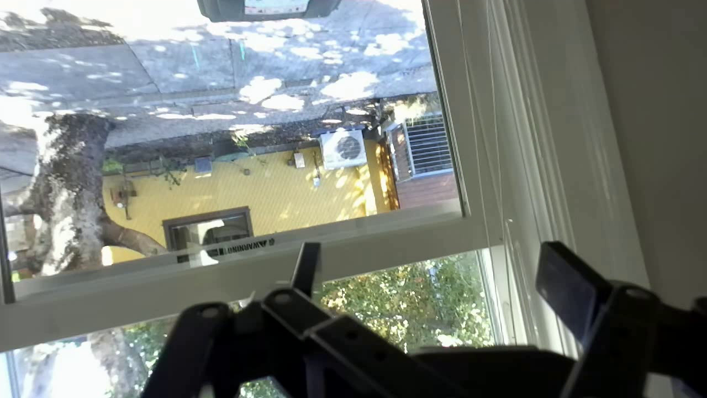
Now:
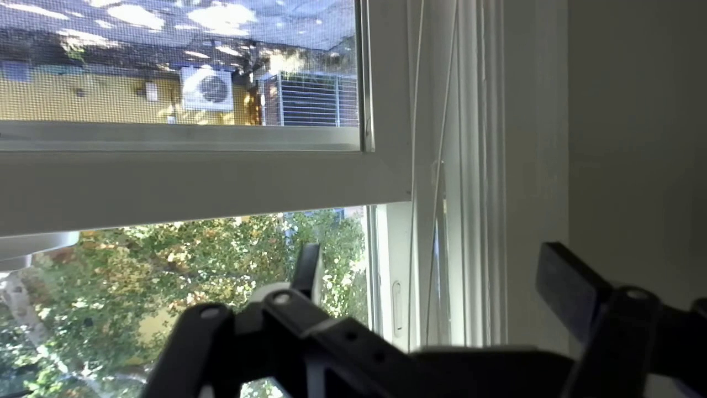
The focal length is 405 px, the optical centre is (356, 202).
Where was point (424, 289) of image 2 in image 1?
[524, 306]
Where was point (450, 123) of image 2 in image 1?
[522, 187]
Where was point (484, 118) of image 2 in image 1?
[545, 181]
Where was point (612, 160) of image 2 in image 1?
[687, 186]
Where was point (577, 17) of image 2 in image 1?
[618, 89]
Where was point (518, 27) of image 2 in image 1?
[562, 115]
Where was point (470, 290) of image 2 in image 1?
hidden
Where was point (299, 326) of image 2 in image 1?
on the gripper
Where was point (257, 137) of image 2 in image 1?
[395, 218]
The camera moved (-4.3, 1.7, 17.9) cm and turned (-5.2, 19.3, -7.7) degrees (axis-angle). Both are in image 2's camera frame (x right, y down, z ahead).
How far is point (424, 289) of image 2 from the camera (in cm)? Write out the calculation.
Same point in image 1: (524, 306)
Lens distortion: small
With the camera's turn undone = (524, 306) rotated by (5.2, -19.3, 7.7) degrees = (366, 272)
Parallax in x = 366 - 424 = -58 px
Pixels from centre = 366 - 356 = 10 px
Depth = (focal length · move right - pixels from centre · move ahead) / parallax = (405 · (-4.3) - 10 · 17.9) / (-58) = (-1741.5 - 179) / (-58) = -1920.5 / (-58) = 33.1 cm
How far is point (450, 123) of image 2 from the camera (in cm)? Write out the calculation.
Same point in image 1: (522, 187)
Lens distortion: small
With the camera's turn undone = (522, 187) rotated by (5.2, -19.3, 7.7) degrees = (381, 164)
Parallax in x = 381 - 450 = -69 px
Pixels from centre = 381 - 356 = 25 px
Depth = (focal length · move right - pixels from centre · move ahead) / parallax = (405 · (-4.3) - 25 · 17.9) / (-69) = (-1741.5 - 447.5) / (-69) = -2189 / (-69) = 31.7 cm
